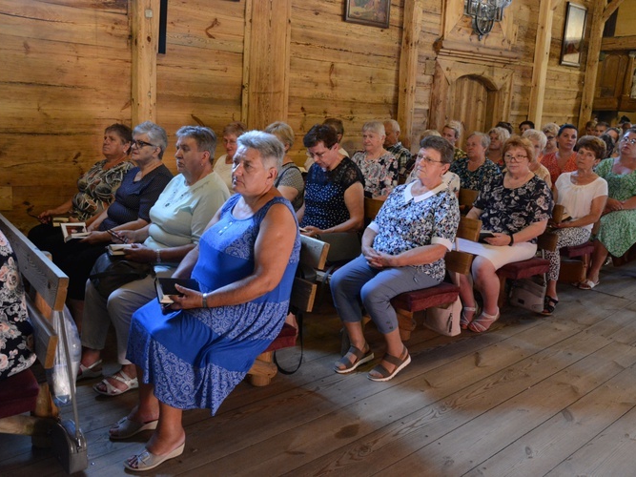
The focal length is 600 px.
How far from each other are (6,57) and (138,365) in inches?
108

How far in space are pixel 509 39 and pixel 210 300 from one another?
663 cm

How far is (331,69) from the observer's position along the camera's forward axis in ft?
19.3

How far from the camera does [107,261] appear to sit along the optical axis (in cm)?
290

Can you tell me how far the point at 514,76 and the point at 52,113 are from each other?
582 centimetres

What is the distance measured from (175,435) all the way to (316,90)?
4.16m

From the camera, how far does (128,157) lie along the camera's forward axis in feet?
13.4

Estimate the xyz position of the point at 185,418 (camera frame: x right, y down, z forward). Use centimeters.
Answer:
(-58, 78, 261)

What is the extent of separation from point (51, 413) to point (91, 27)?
3.00m

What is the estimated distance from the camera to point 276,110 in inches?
209

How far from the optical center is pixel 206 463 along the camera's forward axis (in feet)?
7.49

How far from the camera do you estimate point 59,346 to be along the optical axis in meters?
2.19

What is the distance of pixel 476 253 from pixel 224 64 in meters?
2.65

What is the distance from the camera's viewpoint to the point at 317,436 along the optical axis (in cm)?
252

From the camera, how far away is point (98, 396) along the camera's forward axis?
276 cm

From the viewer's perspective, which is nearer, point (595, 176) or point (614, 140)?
point (595, 176)

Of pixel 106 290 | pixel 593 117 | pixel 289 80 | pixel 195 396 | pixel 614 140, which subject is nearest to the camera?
pixel 195 396

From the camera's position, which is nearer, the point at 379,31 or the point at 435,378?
the point at 435,378

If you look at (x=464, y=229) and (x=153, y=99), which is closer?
(x=464, y=229)

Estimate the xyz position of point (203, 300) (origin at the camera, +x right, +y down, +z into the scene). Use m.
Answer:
(-0.43, 0.23, 2.26)

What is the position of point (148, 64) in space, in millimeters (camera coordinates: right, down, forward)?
(-1278, -1310, 4524)

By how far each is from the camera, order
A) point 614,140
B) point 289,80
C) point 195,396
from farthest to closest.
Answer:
1. point 614,140
2. point 289,80
3. point 195,396

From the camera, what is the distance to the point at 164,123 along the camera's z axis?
480cm
